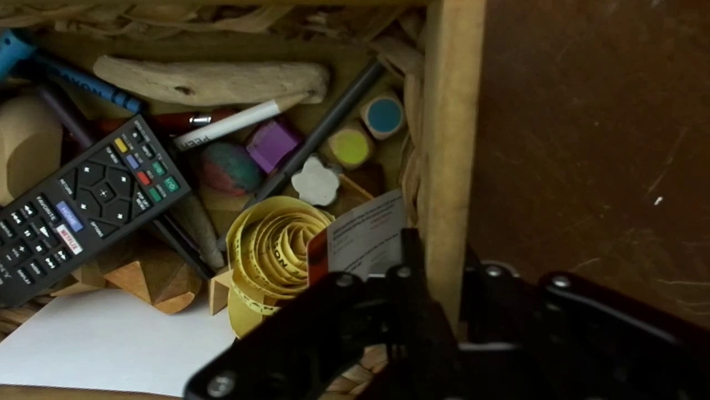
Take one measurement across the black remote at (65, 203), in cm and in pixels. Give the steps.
True span ~ 4.6 cm
Edges: (47, 177), (99, 252)
Span in the image = sqrt((99 - 47)**2 + (252 - 177)**2) = 91 px
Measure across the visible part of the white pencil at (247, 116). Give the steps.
True span ~ 8.1 cm
Edges: (176, 145), (314, 91)
Span in the image = sqrt((314 - 176)**2 + (145 - 91)**2) = 148 px
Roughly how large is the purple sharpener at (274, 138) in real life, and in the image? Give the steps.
True span ~ 2.8 cm
Edges: (254, 160), (288, 124)
Span in the image = sqrt((288 - 254)**2 + (160 - 124)**2) = 50 px
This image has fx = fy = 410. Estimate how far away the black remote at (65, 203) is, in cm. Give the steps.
Distance = focal length * true span / span in the image = 410 * 4.6 / 91 = 20.7 cm
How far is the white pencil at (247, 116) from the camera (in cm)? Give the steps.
Distance = focal length * true span / span in the image = 410 * 8.1 / 148 = 22.4 cm
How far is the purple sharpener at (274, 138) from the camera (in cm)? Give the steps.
Distance = focal length * true span / span in the image = 410 * 2.8 / 50 = 23.0 cm
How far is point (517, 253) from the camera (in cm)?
24.0
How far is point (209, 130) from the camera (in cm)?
22.0
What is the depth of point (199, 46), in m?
0.224
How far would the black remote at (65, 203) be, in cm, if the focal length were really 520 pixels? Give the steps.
Distance = focal length * true span / span in the image = 520 * 4.6 / 91 = 26.3 cm
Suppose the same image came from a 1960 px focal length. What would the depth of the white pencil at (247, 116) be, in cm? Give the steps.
Distance = focal length * true span / span in the image = 1960 * 8.1 / 148 = 107.3 cm
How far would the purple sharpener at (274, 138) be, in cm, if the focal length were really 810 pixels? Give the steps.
Distance = focal length * true span / span in the image = 810 * 2.8 / 50 = 45.4 cm
